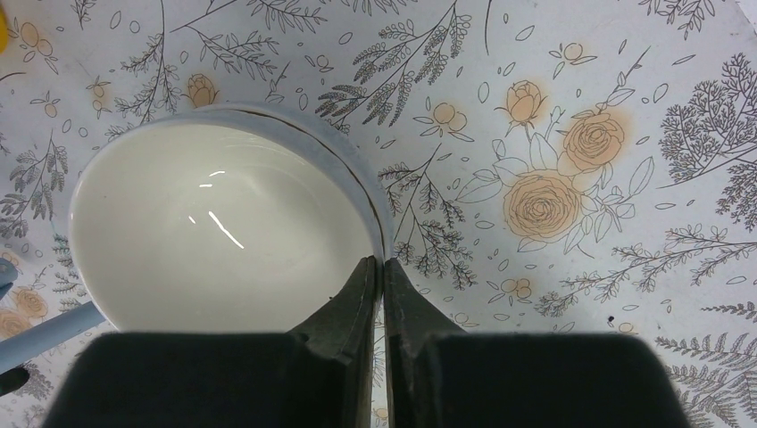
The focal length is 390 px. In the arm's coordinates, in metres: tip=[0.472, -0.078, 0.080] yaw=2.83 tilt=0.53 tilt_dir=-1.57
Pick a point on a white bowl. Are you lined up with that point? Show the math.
White bowl: at (229, 220)
Where the gripper would land: (405, 203)
Offset right in the image ≈ -0.078 m
Offset up in the image ≈ 0.004 m
Image right, in the arm's axes = (cos(yaw), sin(yaw)) = (cos(2.83), sin(2.83)) = (-0.952, 0.307)
Image up, in the arm's axes = (-sin(yaw), cos(yaw)) = (-0.307, -0.952)
Move = offset right · image right + offset up · image up = -0.078 · (-0.952, 0.307) + 0.004 · (-0.307, -0.952) = (0.073, -0.028) m
Goal = tip + move = (0.472, -0.078) + (0.073, -0.028) = (0.545, -0.106) m
Length of the move = √(0.073² + (-0.028)²) = 0.078 m
Lined up (within 0.02 m)? 0.078 ≥ 0.02, so no
